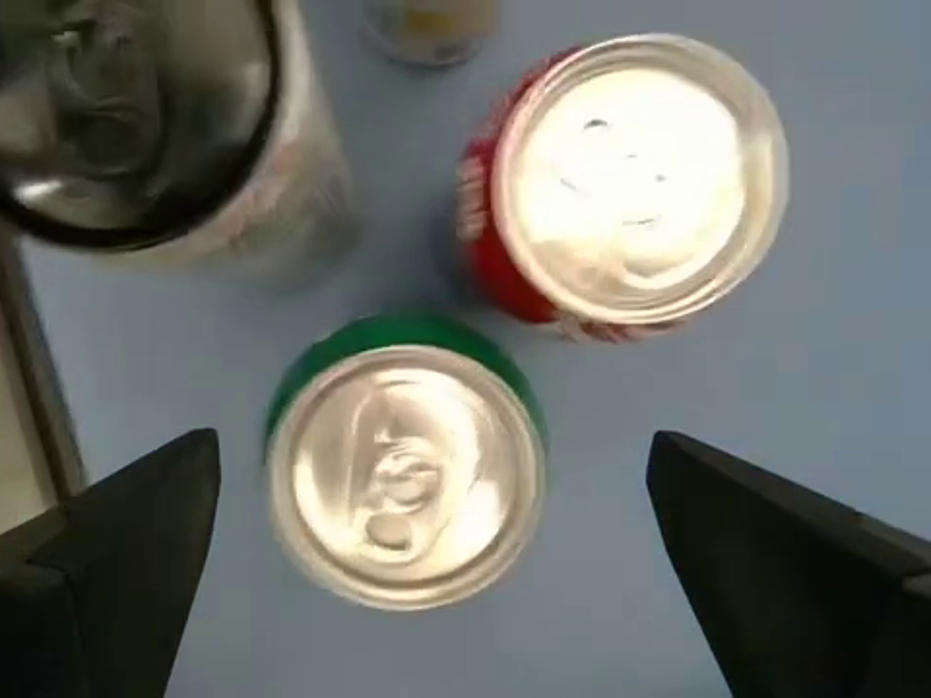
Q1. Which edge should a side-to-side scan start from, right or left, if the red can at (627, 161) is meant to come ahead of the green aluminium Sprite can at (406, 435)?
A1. right

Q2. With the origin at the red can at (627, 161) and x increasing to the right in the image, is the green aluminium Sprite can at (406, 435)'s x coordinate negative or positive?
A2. negative

